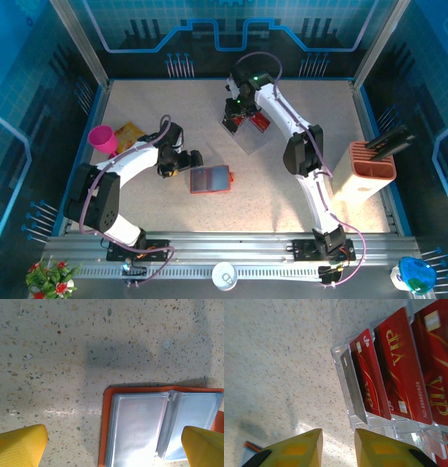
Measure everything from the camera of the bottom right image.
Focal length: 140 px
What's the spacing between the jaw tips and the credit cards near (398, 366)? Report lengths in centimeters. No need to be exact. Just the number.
7
